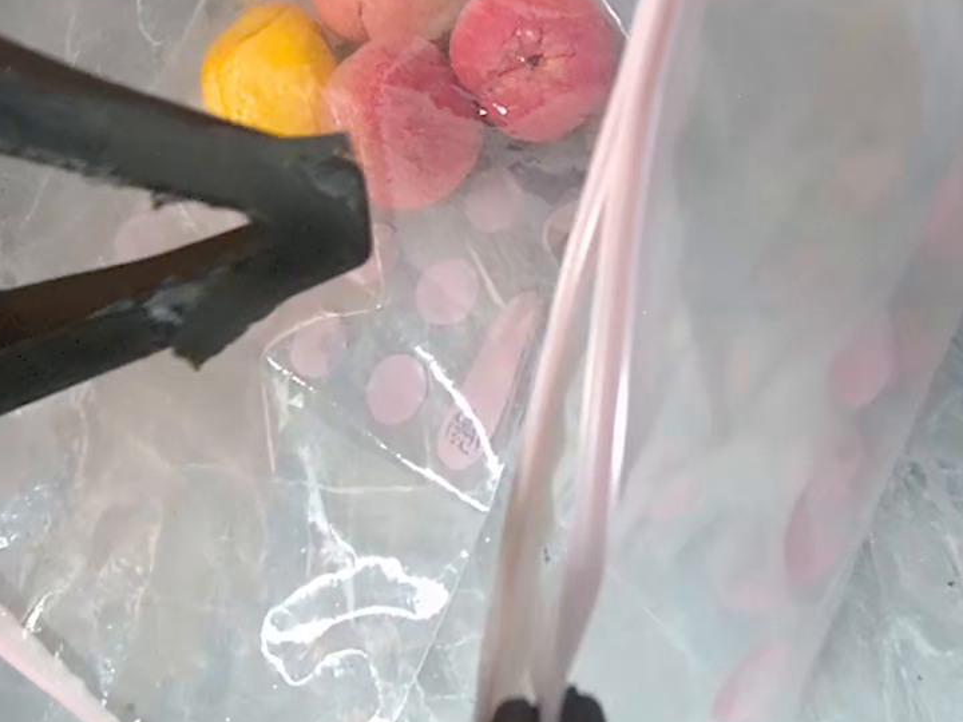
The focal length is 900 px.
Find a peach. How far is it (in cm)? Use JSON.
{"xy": [538, 39], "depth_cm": 32.7}
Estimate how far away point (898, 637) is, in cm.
26.4
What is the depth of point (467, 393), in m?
0.340
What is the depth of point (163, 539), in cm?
36.4
